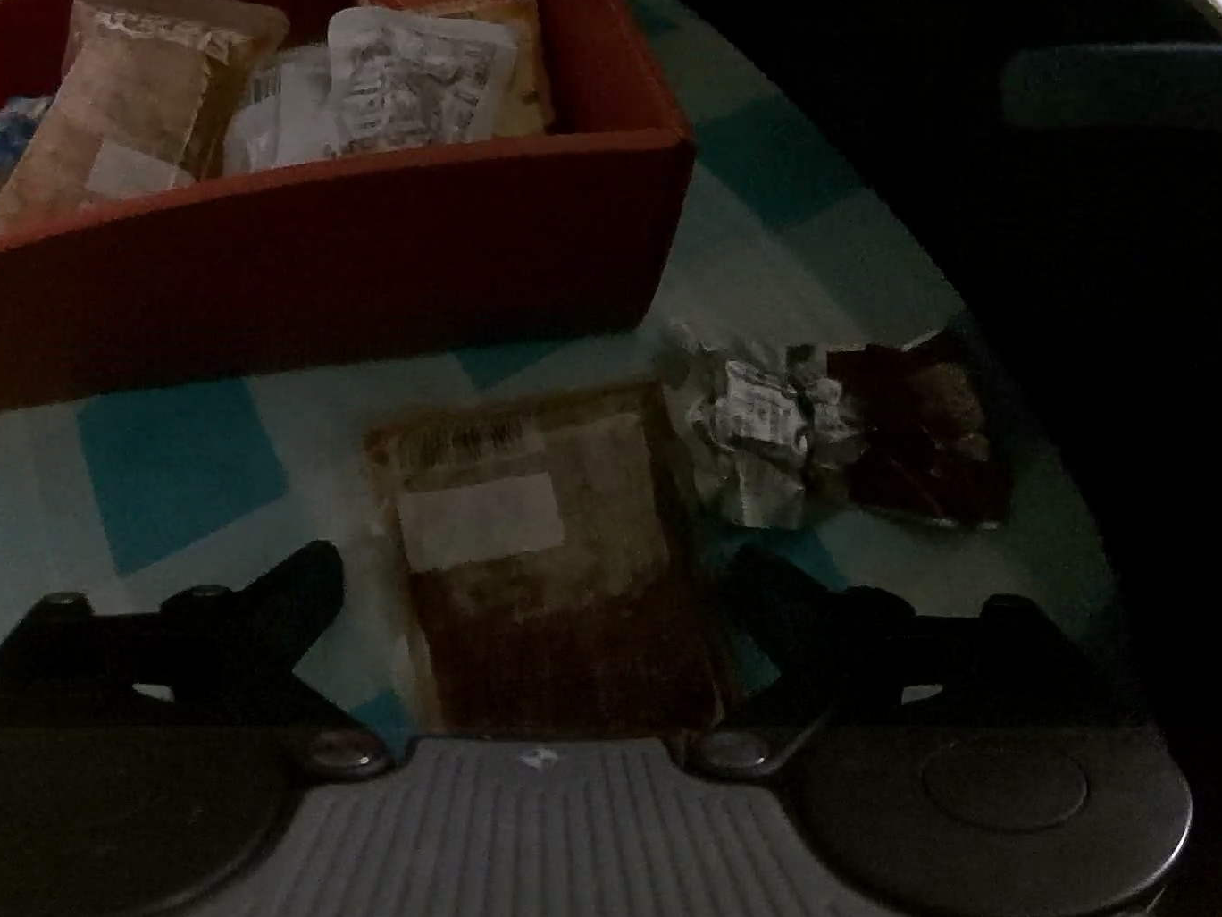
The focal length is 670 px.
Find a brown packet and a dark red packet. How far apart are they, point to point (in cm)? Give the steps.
Brown packet: pixel (532, 543), depth ~ 15.6 cm
Dark red packet: pixel (926, 437), depth ~ 16.7 cm
Difference across the image ~ 11.4 cm
Depth difference = 16.7 - 15.6 = 1.1 cm
Straight-line distance = sqrt(difference across the image**2 + depth difference**2) = sqrt(11.4**2 + 1.1**2) = 11.5 cm
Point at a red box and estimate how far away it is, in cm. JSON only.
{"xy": [319, 258], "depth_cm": 13.9}
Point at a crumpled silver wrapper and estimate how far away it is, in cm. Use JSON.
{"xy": [764, 427], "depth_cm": 15.5}
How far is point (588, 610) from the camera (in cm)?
15.0
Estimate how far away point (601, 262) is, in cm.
15.6
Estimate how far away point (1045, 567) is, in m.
0.161
